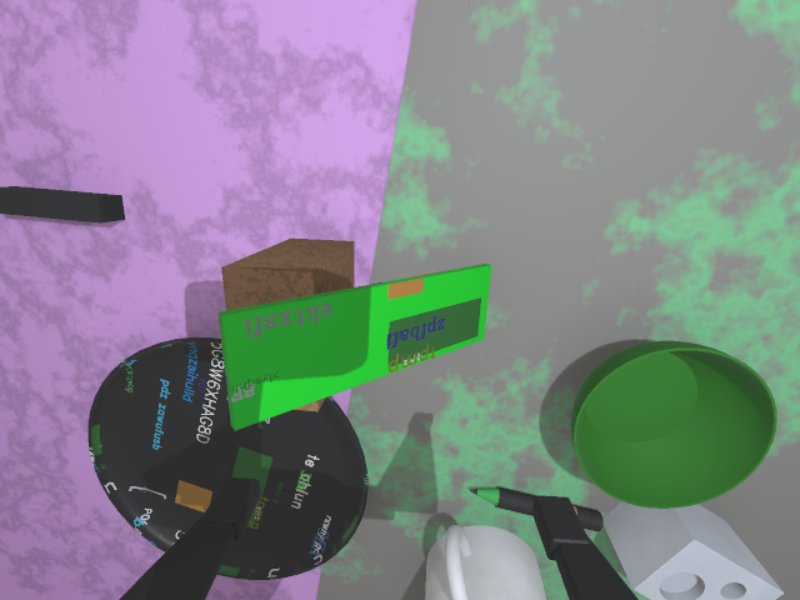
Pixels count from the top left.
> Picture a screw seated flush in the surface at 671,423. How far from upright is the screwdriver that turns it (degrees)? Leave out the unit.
1
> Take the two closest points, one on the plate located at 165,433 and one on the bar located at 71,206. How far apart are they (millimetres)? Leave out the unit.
83
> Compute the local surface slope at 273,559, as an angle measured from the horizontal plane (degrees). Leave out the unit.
24
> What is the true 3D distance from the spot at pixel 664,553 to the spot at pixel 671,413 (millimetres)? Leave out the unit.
83
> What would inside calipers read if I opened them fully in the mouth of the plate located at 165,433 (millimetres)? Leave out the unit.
212
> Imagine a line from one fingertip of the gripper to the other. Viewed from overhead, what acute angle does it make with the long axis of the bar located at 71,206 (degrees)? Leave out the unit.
2
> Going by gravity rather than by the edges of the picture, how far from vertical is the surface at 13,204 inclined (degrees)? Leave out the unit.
90
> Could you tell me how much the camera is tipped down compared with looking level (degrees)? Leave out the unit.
72
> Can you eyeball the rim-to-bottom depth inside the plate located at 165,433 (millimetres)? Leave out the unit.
12
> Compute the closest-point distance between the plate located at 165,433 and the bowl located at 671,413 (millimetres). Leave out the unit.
138
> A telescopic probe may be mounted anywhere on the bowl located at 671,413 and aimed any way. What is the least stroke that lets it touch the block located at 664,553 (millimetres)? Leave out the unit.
16
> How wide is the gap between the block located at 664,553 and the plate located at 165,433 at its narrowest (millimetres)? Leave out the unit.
174
